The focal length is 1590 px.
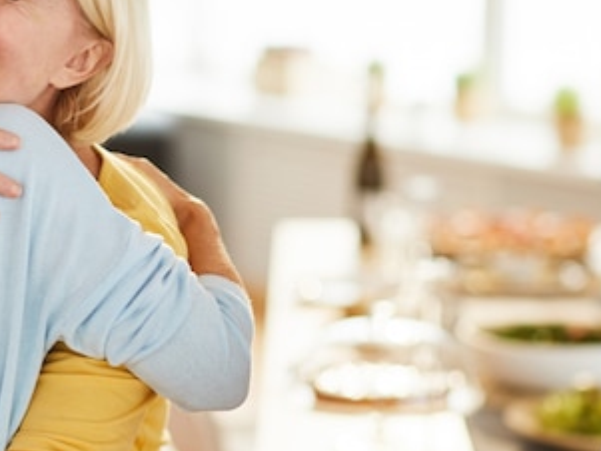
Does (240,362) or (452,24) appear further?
(452,24)

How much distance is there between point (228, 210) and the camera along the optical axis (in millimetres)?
6857

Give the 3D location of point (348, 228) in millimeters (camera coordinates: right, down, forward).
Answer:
(132, 8, 4404)

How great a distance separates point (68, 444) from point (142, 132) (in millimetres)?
5169

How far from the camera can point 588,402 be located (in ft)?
8.42

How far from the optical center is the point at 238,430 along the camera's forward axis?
149 inches

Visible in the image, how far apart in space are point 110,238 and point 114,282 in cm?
4

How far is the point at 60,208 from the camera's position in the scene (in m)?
1.37

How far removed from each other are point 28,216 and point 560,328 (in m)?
1.79

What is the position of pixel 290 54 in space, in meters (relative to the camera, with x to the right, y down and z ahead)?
(-0.04, -0.74, 6.89)

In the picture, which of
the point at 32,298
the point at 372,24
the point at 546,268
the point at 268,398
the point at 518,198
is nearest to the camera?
the point at 32,298

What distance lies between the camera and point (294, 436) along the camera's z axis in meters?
2.55

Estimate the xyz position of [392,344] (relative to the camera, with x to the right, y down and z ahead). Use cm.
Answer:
(17, 21, 287)

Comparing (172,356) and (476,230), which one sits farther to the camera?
(476,230)

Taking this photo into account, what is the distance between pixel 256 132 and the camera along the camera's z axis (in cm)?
660

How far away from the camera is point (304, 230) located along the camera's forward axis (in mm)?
4376

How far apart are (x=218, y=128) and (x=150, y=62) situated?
201 inches

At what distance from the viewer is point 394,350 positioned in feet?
9.33

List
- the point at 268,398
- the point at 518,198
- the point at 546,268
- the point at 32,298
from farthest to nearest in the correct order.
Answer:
the point at 518,198
the point at 546,268
the point at 268,398
the point at 32,298

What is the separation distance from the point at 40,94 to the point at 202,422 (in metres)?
1.09

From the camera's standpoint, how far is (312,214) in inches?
258

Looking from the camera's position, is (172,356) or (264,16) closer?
(172,356)

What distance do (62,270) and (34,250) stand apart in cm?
3
